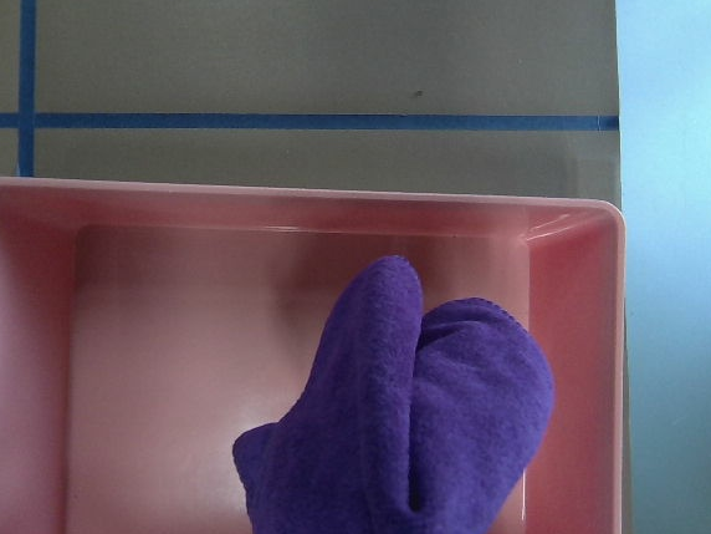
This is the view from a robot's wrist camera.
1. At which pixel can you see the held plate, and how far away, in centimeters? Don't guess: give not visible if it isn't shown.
not visible
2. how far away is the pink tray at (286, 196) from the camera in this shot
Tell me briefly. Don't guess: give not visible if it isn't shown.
Somewhere near 28.7 cm.
